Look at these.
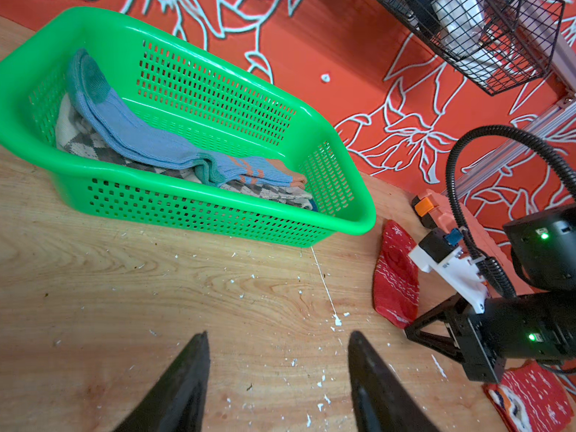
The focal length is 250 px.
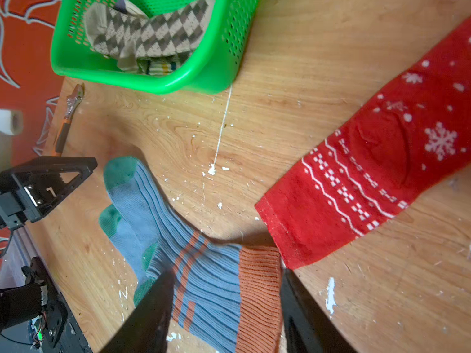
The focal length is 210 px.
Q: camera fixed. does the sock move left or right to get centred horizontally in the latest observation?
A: left
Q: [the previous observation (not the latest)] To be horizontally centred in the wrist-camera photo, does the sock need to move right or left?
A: right
